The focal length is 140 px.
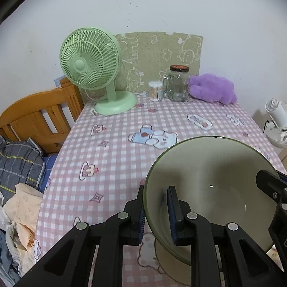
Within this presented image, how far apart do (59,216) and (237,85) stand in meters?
0.855

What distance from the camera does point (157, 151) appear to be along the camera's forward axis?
0.336 m

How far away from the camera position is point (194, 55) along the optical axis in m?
0.458

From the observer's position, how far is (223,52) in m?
0.422

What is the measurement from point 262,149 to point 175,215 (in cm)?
43.4

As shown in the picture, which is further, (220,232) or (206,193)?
(206,193)

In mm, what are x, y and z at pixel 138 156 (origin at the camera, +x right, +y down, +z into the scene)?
(-12, 32, 328)

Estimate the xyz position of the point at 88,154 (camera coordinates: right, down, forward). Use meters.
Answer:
(-0.148, 0.028, 0.347)

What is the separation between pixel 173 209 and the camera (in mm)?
80

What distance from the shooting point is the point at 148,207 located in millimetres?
88

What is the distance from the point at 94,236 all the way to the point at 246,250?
0.084m

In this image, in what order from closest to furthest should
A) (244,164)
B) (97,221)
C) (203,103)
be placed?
(244,164) → (97,221) → (203,103)

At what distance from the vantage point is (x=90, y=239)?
60 millimetres

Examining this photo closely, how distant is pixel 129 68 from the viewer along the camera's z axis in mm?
515

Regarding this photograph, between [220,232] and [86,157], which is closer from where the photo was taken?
[220,232]

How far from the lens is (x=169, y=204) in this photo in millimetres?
90

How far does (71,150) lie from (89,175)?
4.75 inches

